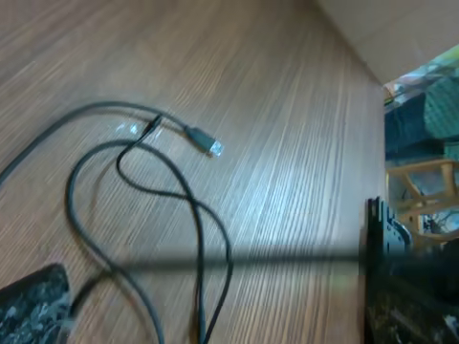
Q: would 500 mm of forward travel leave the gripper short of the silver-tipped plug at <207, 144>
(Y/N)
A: N
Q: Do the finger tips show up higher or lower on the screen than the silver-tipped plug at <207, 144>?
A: The finger tips are lower in the 2D image.
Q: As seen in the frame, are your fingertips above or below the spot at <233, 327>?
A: The fingertips appear above the spot at <233, 327> in the frame.
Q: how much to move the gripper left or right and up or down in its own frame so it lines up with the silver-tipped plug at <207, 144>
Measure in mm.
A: It's 15 mm left and 48 mm down in the gripper's frame.
